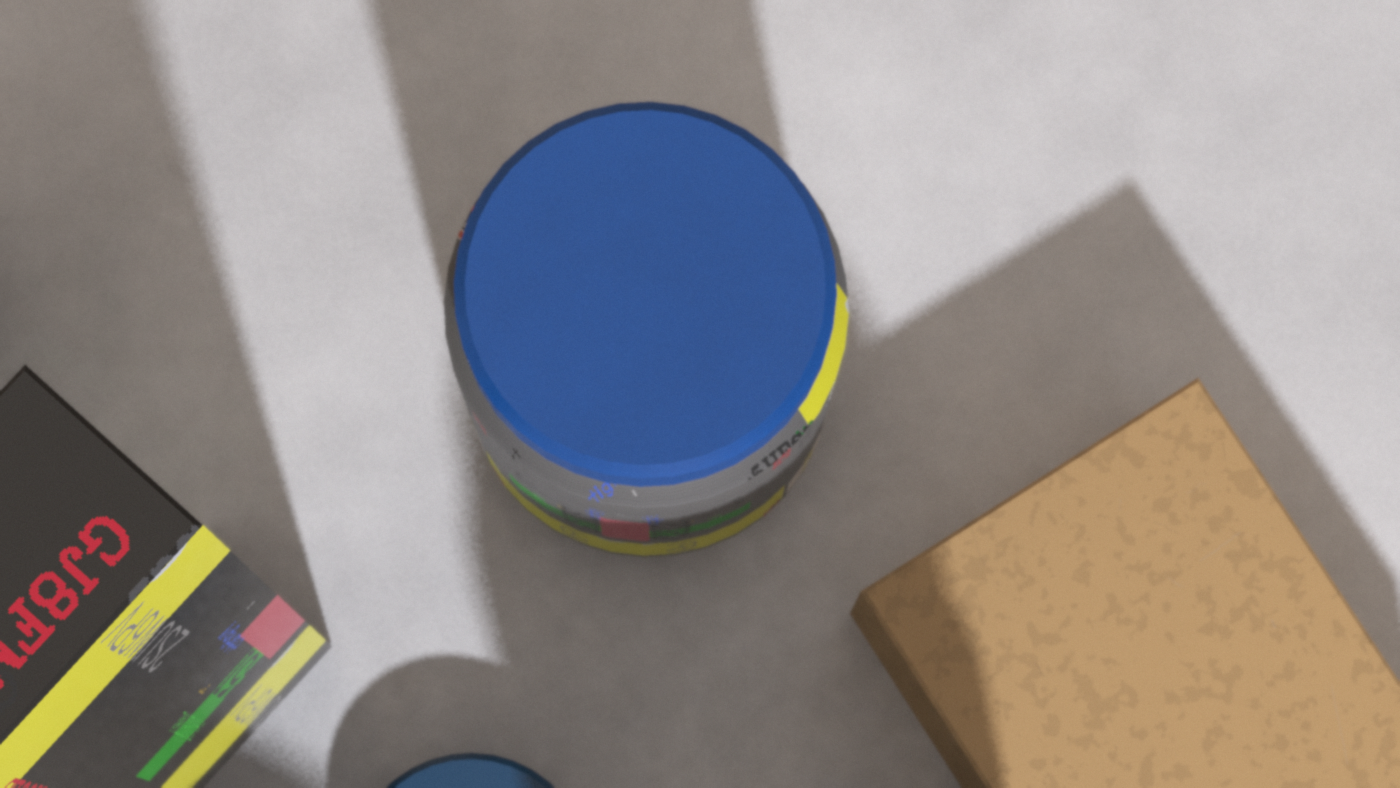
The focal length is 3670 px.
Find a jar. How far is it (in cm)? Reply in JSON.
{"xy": [646, 327], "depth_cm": 62.2}
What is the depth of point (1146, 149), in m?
0.734
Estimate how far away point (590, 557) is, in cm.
72.0
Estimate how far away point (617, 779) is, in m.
0.713
